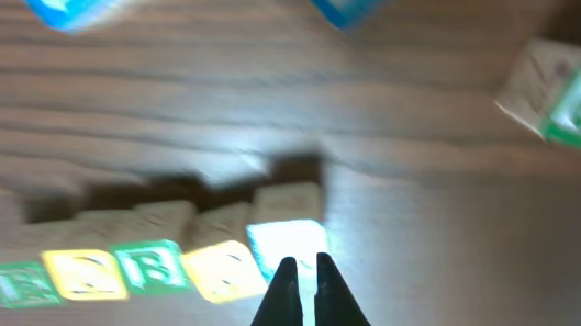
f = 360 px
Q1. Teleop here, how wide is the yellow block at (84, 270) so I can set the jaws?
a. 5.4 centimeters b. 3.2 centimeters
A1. b

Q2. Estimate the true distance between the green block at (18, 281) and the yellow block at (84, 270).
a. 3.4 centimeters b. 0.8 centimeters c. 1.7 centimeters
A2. a

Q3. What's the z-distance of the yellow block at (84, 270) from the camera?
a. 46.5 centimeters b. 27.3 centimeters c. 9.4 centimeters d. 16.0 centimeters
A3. d

